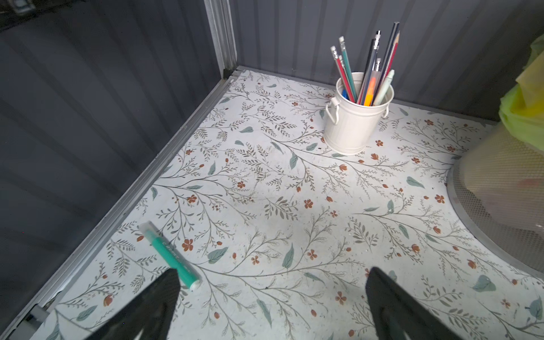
Question: Which way is the green marker at <172, 257> from the fingertips, left or right, and how far?
1) 15 cm right 2) 15 cm left
Answer: 2

Question: How far ahead of your fingertips is the green marker at <172, 257>, counting only the way the gripper faces?
1) 29 cm 2) 13 cm 3) 9 cm 4) 20 cm
Answer: 2

